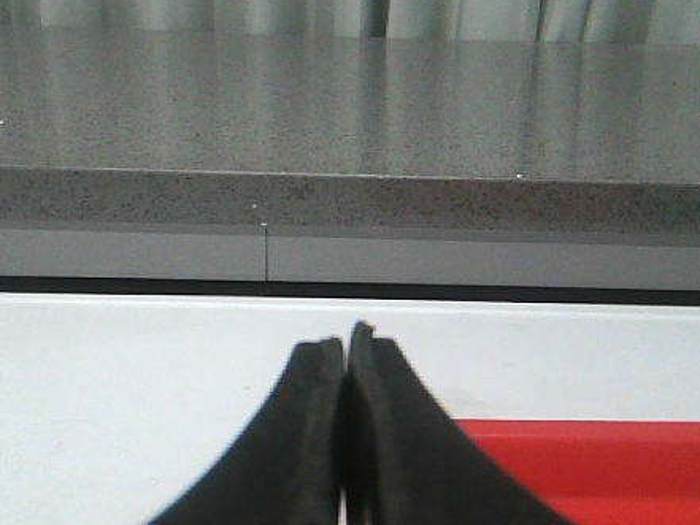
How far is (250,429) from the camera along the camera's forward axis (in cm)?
9.4

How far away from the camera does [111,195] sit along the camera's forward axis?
21.37 inches

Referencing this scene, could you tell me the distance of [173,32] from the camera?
1086 mm

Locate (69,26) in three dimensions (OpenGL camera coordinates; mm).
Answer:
(-404, 340, -1102)

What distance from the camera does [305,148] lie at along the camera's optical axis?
59.2cm

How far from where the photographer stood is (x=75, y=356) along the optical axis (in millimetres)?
501

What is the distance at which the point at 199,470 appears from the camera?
1.343 feet

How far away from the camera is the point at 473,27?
3.578 feet

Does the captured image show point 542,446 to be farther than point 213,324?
No

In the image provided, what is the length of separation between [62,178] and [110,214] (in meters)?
0.04

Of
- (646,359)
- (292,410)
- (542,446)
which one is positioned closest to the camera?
(292,410)

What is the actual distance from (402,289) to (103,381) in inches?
8.95

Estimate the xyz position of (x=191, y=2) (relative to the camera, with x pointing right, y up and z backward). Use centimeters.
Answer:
(-22.8, 37.3, -109.5)

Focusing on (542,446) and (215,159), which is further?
(215,159)

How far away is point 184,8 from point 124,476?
84.5 centimetres

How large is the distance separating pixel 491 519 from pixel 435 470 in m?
0.01

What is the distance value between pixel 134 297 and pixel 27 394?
4.91 inches

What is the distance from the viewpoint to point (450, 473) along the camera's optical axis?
8.2cm

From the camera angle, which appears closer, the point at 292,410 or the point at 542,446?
the point at 292,410

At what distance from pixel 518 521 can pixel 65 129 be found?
0.62 meters

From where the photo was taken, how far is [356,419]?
0.360 ft

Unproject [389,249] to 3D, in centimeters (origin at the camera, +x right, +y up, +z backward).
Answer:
(2.9, 0.9, -57.3)

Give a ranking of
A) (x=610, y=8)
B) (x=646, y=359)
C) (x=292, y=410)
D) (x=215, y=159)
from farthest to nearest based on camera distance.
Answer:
(x=610, y=8), (x=215, y=159), (x=646, y=359), (x=292, y=410)
